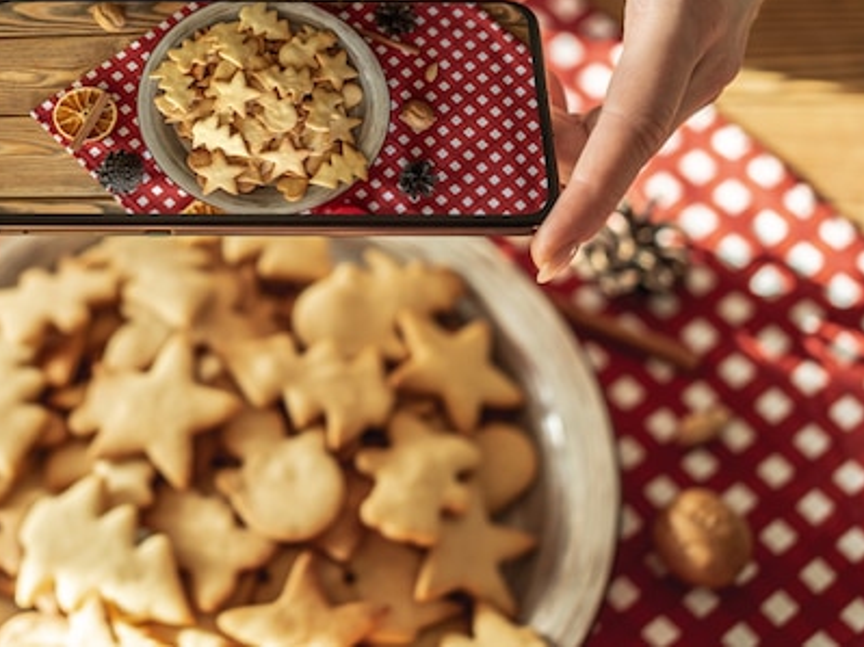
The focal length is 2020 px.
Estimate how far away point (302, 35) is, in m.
0.560
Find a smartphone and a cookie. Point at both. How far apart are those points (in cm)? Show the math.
Smartphone: at (258, 115), depth ≈ 54.5 cm
Cookie: at (96, 557), depth ≈ 63.2 cm
Difference in the image plane ≈ 14.3 cm
Depth difference = 63.2 − 54.5 = 8.7 cm
Straight-line distance = √(difference in the image plane² + depth difference²) = √(14.3² + 8.7²) = 16.7 cm
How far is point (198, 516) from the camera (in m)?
0.651
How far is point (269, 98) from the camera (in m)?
0.544
